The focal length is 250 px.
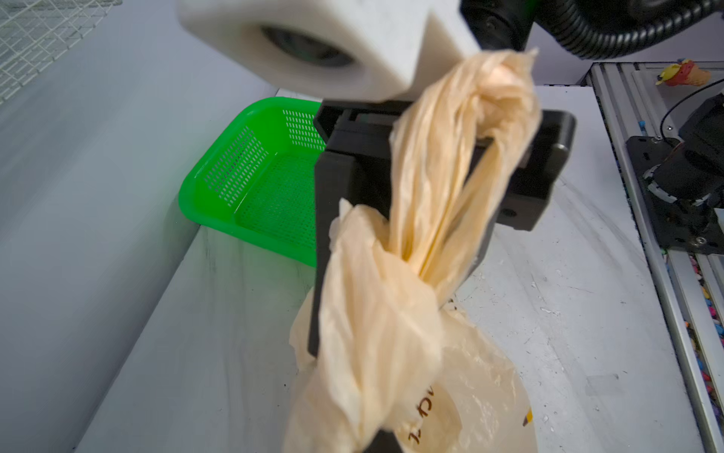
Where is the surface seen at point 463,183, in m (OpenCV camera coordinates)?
(0.029, -0.010, 0.069)

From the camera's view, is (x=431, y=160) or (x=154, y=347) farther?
(x=154, y=347)

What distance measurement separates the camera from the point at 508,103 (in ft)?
0.21

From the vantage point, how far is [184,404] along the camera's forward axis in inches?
13.50

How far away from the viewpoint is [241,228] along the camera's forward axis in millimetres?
350

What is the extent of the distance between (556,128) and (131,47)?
0.52 metres

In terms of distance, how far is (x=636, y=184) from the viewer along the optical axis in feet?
1.34

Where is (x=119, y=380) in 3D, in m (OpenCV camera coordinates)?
(-0.343, 0.213, 0.369)

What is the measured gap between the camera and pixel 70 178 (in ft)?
1.04

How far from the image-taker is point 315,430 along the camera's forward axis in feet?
0.20

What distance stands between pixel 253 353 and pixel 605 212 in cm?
56.3

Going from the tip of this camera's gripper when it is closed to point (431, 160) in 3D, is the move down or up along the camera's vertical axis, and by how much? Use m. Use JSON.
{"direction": "up", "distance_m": 0.066}

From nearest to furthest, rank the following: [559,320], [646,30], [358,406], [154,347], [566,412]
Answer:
[358,406], [646,30], [566,412], [559,320], [154,347]

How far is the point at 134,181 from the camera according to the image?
386 mm

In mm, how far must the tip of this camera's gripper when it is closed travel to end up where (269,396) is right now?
310

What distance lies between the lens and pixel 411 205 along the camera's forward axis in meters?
0.07

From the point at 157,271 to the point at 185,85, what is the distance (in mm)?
305

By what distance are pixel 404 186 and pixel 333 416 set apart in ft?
0.19

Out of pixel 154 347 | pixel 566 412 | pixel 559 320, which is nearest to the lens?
pixel 566 412

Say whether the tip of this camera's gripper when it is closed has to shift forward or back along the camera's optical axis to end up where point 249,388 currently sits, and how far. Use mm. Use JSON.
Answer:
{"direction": "forward", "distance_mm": 248}

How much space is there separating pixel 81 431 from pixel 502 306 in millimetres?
609

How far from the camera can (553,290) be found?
1.137 ft

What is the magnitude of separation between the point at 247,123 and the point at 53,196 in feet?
0.91

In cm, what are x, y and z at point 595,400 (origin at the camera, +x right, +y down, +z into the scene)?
(27.1, 18.6, 28.7)

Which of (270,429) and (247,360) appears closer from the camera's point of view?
(270,429)

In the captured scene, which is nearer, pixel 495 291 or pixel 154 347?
pixel 495 291

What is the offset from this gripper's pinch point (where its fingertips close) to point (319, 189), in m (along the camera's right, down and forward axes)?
(-0.014, -0.064, 0.010)
